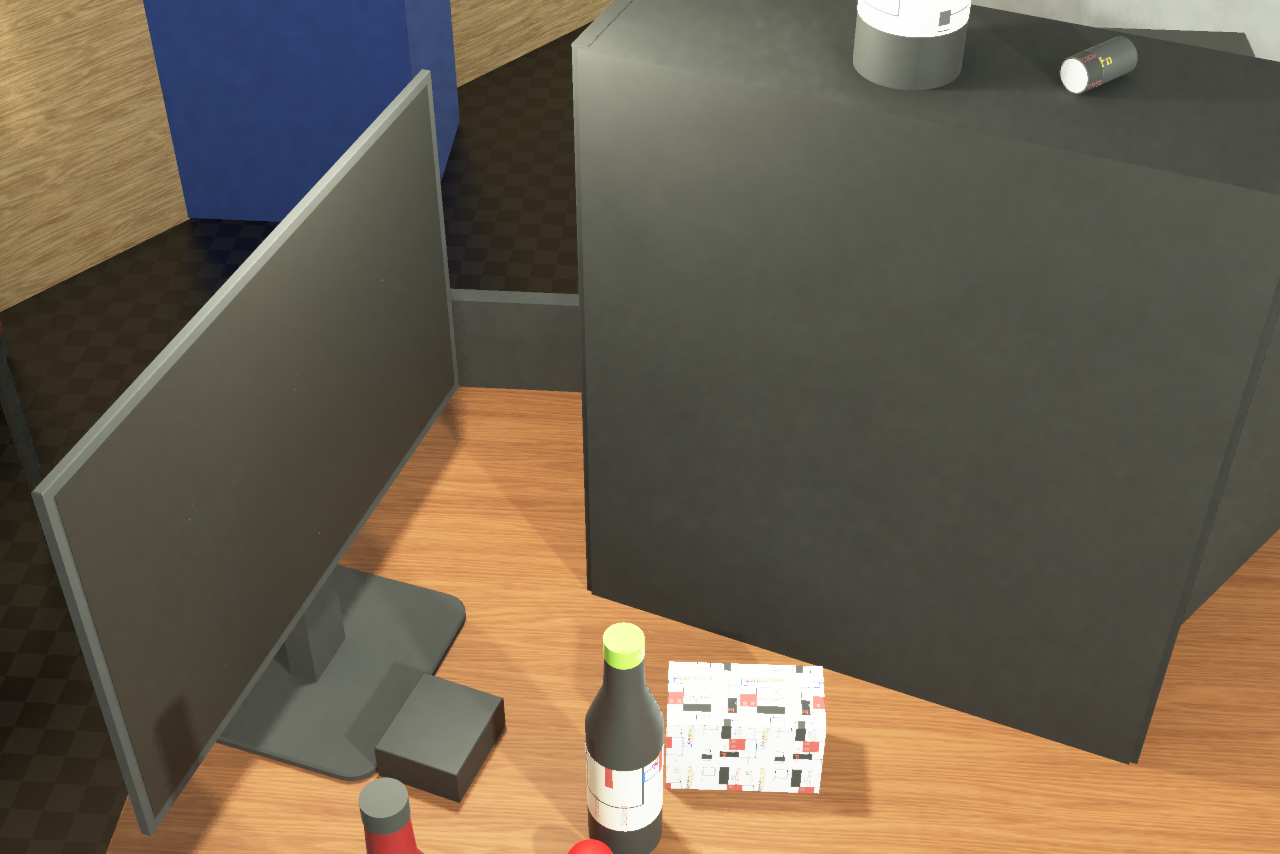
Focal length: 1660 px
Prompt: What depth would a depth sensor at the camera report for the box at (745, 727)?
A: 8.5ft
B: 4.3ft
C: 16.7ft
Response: B: 4.3ft

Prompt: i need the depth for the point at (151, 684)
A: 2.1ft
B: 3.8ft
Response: B: 3.8ft

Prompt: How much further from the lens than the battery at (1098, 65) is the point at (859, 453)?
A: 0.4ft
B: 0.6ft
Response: B: 0.6ft

